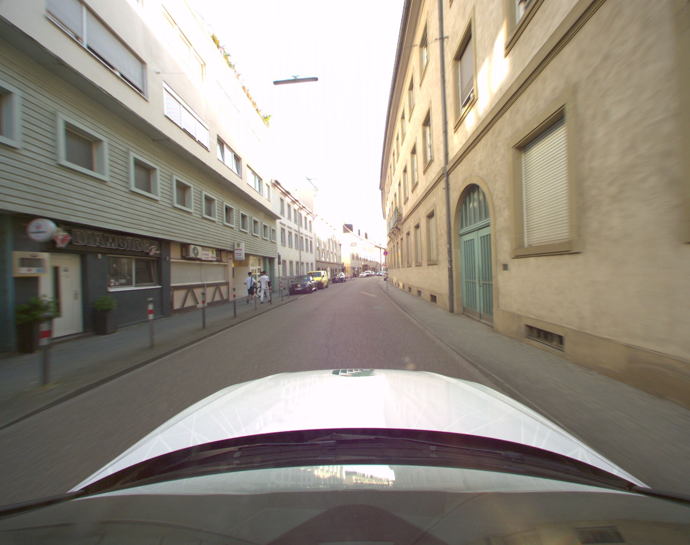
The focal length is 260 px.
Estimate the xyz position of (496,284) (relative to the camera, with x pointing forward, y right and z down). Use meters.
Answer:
(6.10, 3.46, 0.31)

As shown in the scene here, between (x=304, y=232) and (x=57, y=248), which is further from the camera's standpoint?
(x=304, y=232)

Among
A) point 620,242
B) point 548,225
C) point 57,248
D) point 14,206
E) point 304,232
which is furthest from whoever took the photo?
point 304,232

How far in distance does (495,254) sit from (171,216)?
11.0 meters

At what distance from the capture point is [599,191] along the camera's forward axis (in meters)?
3.39

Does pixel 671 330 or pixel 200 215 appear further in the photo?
pixel 200 215

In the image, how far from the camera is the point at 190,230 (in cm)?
1091

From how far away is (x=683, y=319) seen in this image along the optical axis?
255 cm

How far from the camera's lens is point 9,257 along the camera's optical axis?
542cm

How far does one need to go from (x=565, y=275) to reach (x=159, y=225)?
37.7 feet

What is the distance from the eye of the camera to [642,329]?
2934mm

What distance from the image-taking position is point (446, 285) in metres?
9.40

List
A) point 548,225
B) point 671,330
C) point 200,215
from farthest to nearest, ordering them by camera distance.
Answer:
point 200,215
point 548,225
point 671,330

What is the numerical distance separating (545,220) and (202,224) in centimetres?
1254

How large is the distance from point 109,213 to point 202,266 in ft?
17.2

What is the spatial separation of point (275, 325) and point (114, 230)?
5.46 meters

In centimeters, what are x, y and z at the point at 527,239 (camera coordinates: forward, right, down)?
(519, 357, -62)

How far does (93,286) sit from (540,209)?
1090cm

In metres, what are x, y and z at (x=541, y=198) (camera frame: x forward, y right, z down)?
(4.77, 3.53, -1.32)

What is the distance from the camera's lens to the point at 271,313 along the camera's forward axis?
10.3 meters

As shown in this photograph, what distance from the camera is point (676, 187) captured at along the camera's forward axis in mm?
2541

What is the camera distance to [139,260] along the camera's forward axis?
28.7 ft

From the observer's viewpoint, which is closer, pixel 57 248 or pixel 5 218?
pixel 5 218
